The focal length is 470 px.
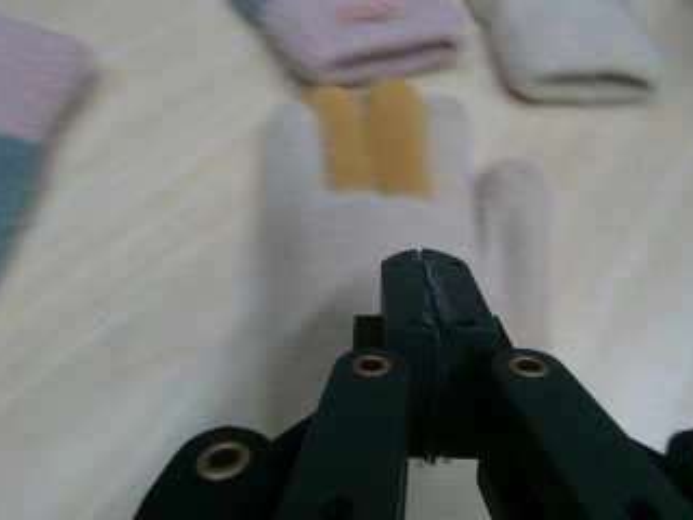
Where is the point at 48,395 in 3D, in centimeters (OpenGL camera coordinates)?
(-8.5, -3.9, -13.9)

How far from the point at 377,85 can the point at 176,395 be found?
142 millimetres

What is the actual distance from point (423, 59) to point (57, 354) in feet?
0.59

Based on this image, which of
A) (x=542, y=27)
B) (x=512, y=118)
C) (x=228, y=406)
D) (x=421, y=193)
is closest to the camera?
(x=228, y=406)

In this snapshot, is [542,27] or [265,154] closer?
[265,154]

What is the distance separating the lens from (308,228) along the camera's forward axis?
0.537 feet

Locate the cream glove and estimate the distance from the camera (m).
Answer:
(354, 206), 0.169 m

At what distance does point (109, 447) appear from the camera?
134 millimetres

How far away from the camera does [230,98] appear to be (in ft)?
0.63

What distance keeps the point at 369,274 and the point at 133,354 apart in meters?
0.08

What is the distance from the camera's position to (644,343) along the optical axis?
152mm

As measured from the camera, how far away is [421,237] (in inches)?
6.51

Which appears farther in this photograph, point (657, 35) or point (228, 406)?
point (657, 35)

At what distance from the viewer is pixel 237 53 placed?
205 millimetres

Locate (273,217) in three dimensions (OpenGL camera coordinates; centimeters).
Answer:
(-2.5, 1.5, -16.8)

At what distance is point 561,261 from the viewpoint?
0.540 ft

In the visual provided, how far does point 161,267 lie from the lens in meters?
0.16

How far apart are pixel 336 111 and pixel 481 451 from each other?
14.7 cm
